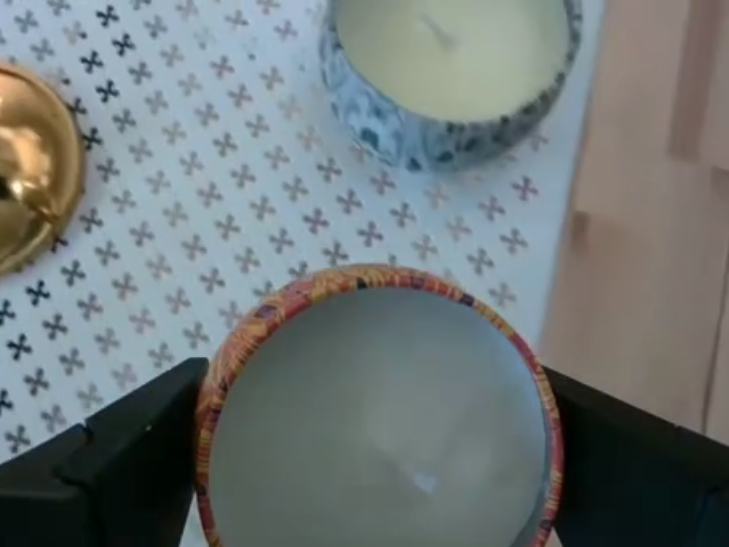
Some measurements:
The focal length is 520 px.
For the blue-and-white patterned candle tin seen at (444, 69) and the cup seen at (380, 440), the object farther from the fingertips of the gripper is the blue-and-white patterned candle tin.
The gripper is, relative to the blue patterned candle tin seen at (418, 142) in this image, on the left.
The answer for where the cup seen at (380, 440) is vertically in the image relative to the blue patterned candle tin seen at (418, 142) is down.
